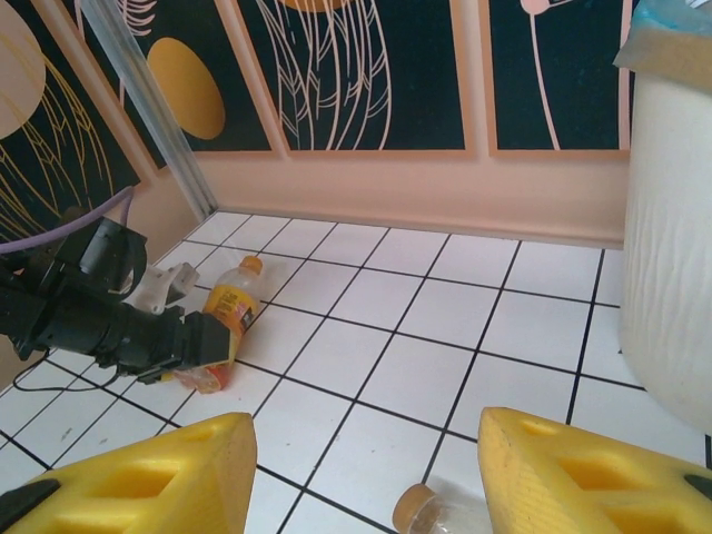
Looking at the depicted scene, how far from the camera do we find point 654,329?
0.34m

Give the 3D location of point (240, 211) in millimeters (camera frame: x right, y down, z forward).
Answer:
(-229, -119, 878)

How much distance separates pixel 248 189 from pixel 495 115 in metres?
0.51

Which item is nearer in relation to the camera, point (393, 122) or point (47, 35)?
point (393, 122)

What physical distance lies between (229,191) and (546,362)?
0.70m

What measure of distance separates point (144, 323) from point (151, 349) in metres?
0.03

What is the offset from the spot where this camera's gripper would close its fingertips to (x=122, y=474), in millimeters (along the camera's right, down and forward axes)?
(-39, -2, -24)

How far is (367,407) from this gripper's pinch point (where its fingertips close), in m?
0.38

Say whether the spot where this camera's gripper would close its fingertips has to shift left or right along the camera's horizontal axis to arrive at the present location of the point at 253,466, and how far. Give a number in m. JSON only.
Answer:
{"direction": "left", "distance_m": 0.024}

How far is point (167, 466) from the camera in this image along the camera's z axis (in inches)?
2.75

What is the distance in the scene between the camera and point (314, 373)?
19.98 inches

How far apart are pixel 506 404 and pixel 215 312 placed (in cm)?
34.7

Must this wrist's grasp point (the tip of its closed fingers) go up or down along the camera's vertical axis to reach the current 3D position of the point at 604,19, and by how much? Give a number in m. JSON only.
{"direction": "up", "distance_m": 0.284}

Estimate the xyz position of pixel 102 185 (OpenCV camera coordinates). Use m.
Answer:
(-0.451, -0.154, 0.778)

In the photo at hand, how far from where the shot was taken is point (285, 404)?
1.583 feet

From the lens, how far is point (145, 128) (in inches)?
32.52

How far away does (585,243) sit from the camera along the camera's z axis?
0.56 meters

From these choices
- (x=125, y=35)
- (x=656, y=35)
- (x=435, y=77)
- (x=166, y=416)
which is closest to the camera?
(x=656, y=35)

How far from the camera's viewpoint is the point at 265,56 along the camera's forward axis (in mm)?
650

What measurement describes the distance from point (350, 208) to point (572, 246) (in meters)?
0.36

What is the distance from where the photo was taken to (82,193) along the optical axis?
0.75 metres

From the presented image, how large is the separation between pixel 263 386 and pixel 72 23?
2.184 ft

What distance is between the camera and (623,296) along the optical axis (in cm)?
39.4

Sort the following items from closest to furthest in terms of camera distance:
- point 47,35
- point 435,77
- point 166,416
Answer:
point 166,416 → point 435,77 → point 47,35

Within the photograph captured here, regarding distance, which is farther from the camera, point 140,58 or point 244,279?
point 140,58

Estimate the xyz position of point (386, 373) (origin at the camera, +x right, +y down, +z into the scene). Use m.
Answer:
(0.034, 0.111, 0.481)

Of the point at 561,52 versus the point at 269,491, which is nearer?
the point at 269,491
